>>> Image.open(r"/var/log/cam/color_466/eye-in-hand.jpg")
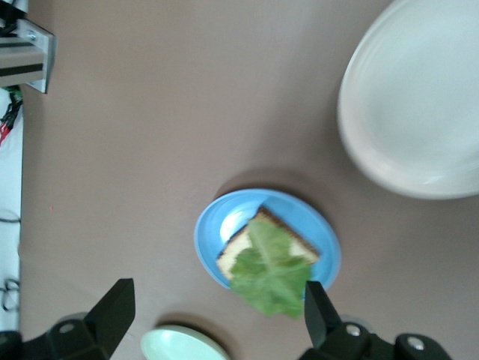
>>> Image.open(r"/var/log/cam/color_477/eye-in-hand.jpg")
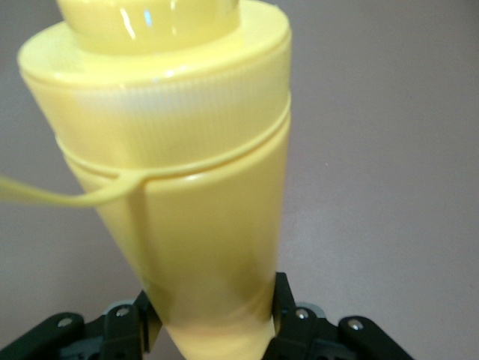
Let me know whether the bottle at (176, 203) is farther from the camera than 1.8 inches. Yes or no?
Yes.

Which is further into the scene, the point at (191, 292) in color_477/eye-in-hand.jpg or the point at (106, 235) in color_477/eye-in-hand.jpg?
The point at (106, 235) in color_477/eye-in-hand.jpg.

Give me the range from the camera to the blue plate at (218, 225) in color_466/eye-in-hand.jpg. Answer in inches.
16.3 inches.

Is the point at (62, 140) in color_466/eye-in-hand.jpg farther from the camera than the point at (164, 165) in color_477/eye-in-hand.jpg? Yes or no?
Yes.

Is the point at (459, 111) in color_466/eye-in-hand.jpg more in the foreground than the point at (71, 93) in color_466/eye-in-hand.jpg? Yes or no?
Yes.

